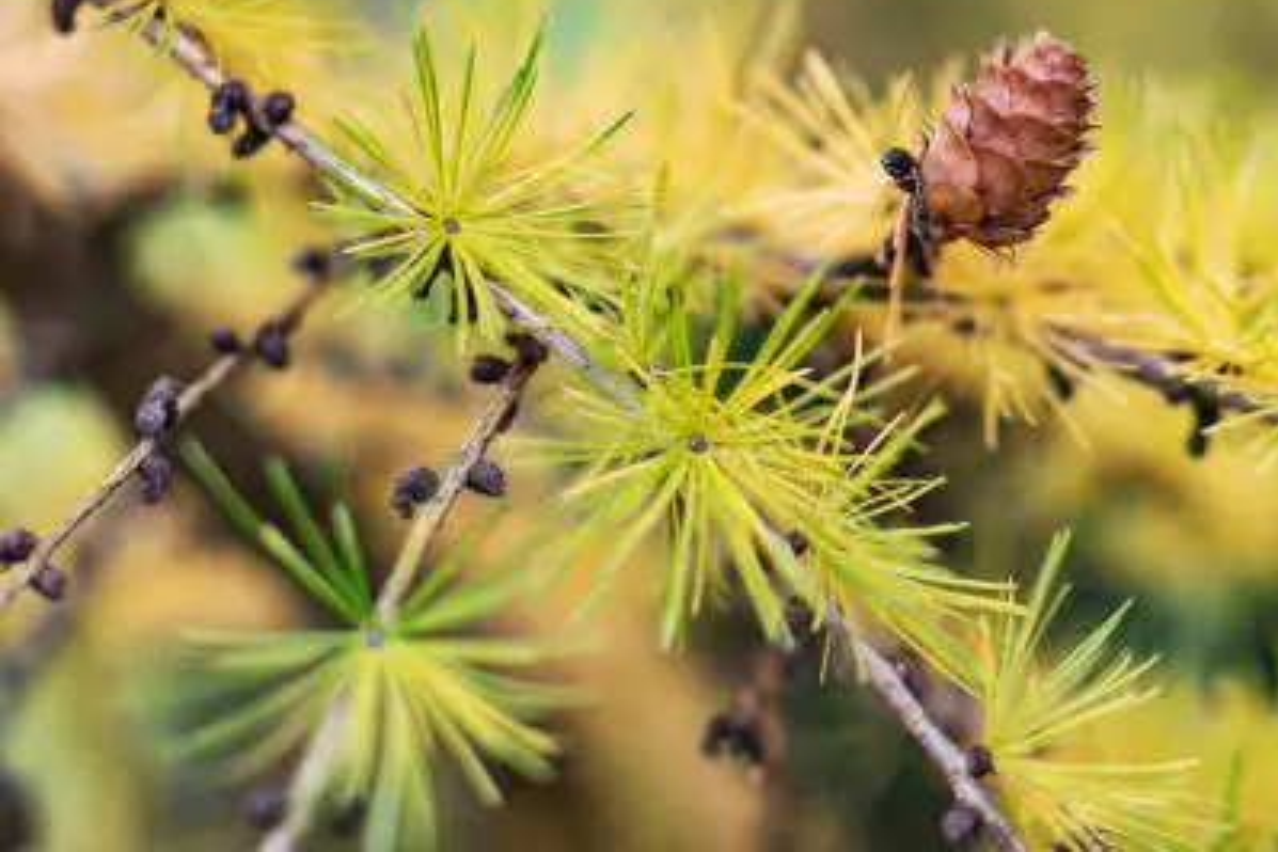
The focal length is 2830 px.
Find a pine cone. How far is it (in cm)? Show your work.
Location: (1007, 145)
Opposite edges: (943, 245), (1068, 43)
Apparent size = √((1068 - 943)² + (245 - 43)²) = 238 px
Physical size ≈ 2.9 cm
Depth = focal length · physical size / apparent size = 2830 · 2.9 / 238 = 34.5 cm
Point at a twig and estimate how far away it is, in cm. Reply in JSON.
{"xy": [610, 382], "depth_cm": 33.2}
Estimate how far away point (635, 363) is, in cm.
33.5
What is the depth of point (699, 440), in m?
0.335
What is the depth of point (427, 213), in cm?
34.3
